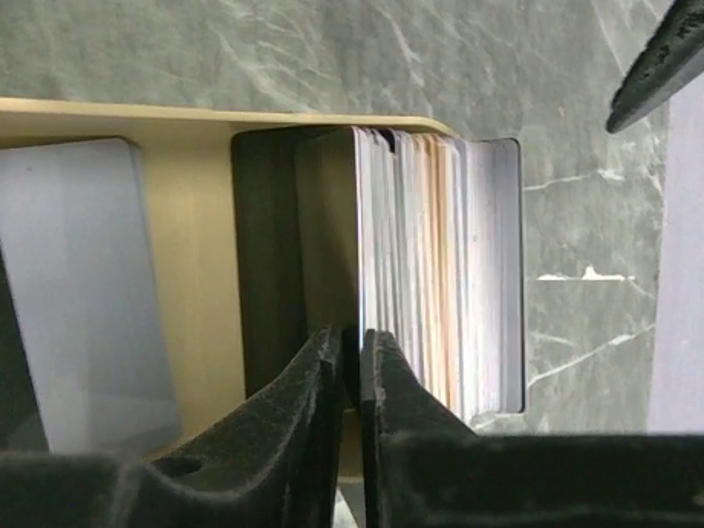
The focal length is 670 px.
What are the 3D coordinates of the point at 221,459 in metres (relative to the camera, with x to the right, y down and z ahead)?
(-0.015, 0.023, 0.079)

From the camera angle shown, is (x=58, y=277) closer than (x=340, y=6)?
Yes

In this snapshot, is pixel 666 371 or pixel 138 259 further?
pixel 666 371

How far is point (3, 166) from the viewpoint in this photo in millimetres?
151

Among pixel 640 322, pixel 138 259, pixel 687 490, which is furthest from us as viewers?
pixel 640 322

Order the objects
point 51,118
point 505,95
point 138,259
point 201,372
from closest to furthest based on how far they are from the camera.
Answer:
point 51,118 < point 138,259 < point 201,372 < point 505,95

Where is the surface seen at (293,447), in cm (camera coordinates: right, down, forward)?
(-0.7, 2.4, 8.6)

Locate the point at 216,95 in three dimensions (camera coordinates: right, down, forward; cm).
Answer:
(-4.1, -5.1, 20.3)

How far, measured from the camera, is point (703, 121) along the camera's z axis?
41.0cm

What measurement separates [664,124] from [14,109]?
0.394 metres

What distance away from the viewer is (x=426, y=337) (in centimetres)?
18.0

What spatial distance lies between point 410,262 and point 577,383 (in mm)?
228

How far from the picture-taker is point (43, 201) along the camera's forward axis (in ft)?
0.516

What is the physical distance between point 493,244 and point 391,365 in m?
0.087

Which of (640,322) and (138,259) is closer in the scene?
(138,259)

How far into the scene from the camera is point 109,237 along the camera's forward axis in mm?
169

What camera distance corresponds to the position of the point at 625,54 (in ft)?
1.239

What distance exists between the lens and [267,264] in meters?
0.194

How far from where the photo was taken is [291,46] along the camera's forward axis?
0.725ft

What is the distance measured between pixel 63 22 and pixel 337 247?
9.1 cm

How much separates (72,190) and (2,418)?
2.16 inches

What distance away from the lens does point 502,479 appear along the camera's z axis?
0.109 feet

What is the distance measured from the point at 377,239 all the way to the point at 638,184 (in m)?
0.289
